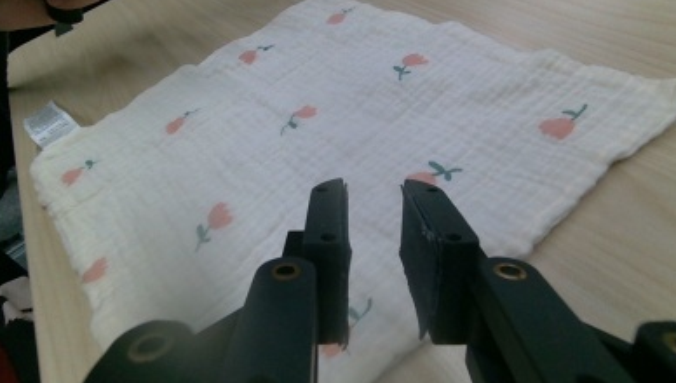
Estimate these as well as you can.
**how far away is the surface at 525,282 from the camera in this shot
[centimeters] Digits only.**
6.5

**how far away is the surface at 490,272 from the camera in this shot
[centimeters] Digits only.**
6.9

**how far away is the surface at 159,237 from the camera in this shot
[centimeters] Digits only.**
20.7

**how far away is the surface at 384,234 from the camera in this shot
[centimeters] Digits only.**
17.5

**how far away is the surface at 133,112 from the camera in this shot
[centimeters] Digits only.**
29.5

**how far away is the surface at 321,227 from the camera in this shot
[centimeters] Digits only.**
8.2

